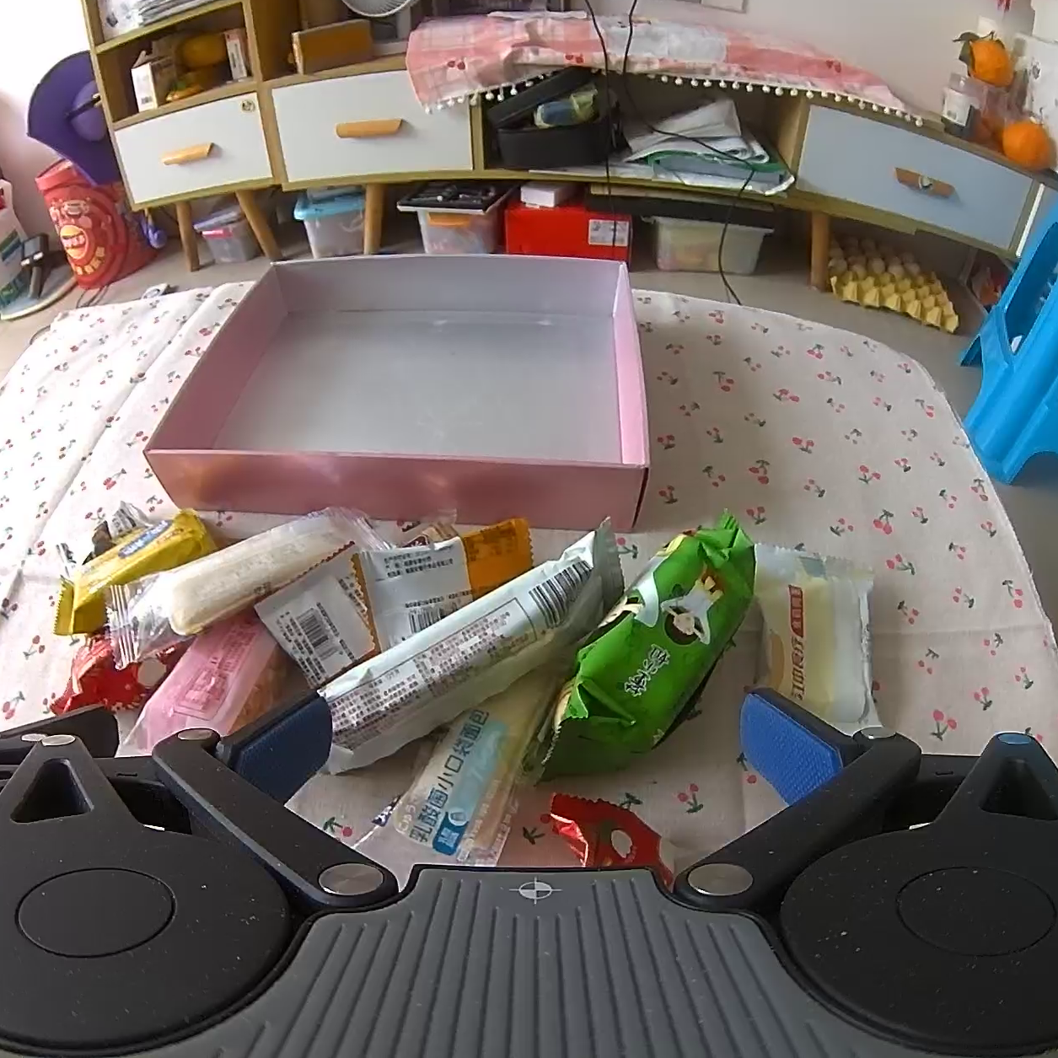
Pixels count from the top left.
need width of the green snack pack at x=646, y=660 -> 4.1 centimeters.
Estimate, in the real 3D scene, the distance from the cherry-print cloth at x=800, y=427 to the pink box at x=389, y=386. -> 25.1 centimeters.
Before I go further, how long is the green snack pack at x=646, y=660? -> 11.6 centimeters.
